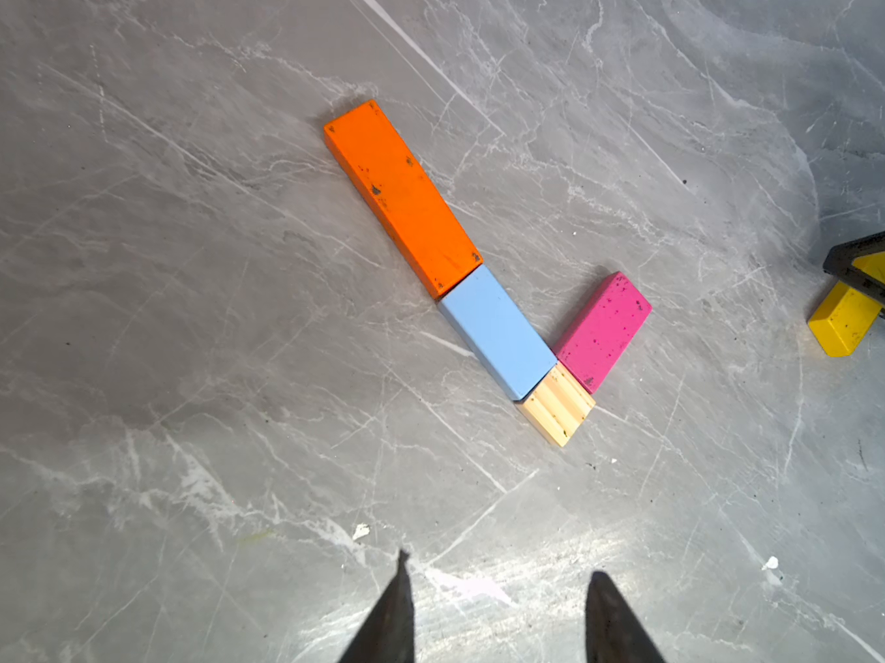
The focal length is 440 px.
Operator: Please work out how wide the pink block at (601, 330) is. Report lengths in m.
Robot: Best guess: 0.032 m.
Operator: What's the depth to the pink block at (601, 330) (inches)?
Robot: Somewhere near 9.2 in.
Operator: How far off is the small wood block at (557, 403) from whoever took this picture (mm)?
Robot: About 221 mm from the camera.
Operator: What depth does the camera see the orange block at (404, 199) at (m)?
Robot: About 0.207 m.
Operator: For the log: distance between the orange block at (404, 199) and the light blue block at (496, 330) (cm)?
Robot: About 7.2 cm.
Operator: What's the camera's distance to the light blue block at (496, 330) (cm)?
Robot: The camera is 21.4 cm from the light blue block at (496, 330).
